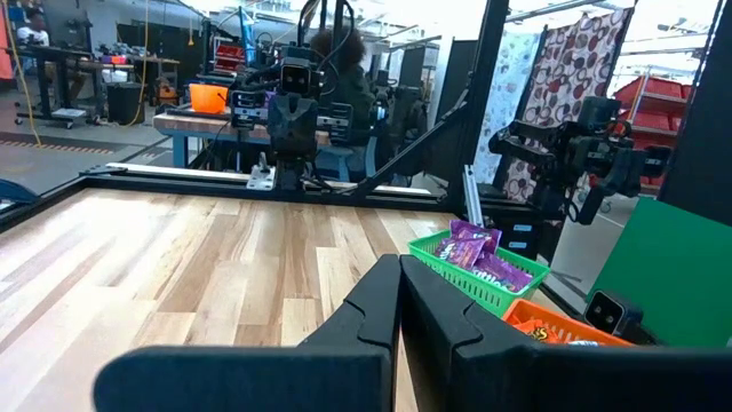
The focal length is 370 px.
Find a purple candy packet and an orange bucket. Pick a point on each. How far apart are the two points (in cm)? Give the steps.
Purple candy packet: pixel (463, 230), depth ~ 52.8 cm
Orange bucket: pixel (209, 95), depth ~ 186.7 cm
Gap across the image ~ 111.7 cm
Depth gap = 186.7 - 52.8 = 133.9 cm
Distance = sqrt(gap across the image**2 + depth gap**2) = sqrt(111.7**2 + 133.9**2) = 174.4 cm
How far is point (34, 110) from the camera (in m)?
4.658
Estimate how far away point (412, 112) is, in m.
2.158
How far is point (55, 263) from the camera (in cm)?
42.9
